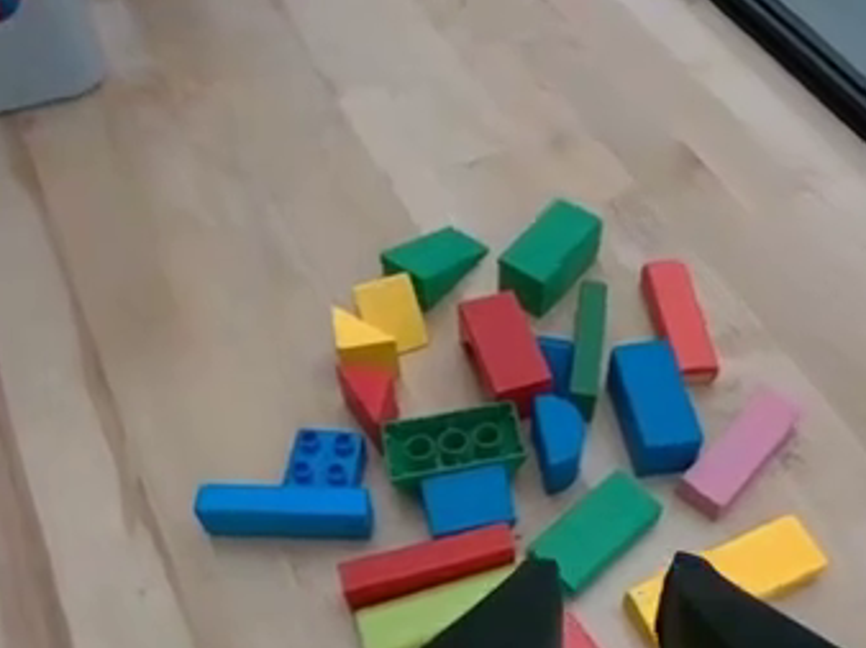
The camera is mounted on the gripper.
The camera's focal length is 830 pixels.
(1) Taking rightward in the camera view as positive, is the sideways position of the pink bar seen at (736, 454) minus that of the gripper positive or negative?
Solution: positive
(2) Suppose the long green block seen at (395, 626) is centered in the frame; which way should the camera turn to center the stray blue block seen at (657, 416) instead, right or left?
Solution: right
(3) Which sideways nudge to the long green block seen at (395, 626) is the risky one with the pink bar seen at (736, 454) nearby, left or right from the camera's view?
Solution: right
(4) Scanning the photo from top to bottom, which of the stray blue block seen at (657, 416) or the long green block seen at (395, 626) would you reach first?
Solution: the stray blue block
